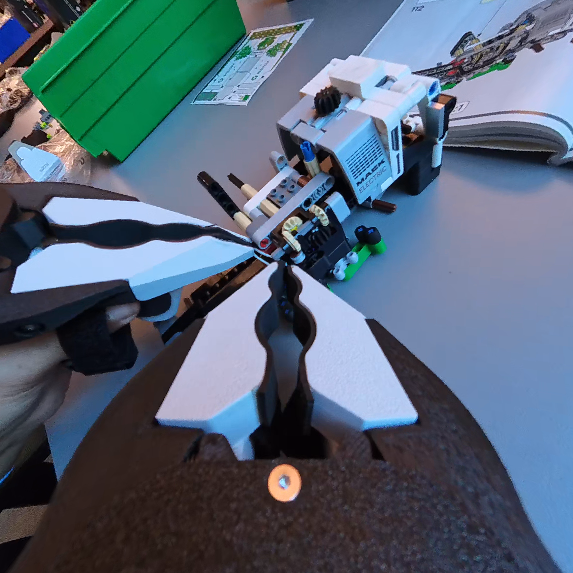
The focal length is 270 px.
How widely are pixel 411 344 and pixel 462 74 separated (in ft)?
0.632

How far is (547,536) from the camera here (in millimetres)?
92

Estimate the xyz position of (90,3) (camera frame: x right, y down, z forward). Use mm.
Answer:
(-1287, -1846, 1861)

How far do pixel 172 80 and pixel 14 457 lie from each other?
1.448 feet

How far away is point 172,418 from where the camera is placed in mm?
63

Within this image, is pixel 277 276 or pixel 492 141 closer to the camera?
pixel 277 276

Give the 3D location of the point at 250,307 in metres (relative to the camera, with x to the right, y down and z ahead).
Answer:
(-0.014, 0.008, 0.101)

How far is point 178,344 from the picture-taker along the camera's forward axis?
85mm

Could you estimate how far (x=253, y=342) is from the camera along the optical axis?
8.5 cm

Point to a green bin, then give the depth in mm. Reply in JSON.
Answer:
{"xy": [141, 60], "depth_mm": 345}

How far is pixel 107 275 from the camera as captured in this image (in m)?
0.116

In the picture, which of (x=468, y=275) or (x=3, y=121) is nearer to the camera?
(x=468, y=275)

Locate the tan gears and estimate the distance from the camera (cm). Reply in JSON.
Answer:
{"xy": [293, 226], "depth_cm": 13.8}

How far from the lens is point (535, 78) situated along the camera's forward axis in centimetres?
15.1

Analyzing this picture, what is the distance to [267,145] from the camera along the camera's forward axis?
0.874ft

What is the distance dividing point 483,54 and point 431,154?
104 millimetres

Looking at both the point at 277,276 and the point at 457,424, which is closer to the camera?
the point at 457,424

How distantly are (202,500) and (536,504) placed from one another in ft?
0.412

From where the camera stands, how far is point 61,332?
4.77 inches

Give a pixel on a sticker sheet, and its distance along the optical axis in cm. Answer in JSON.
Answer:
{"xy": [253, 63], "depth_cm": 36.0}
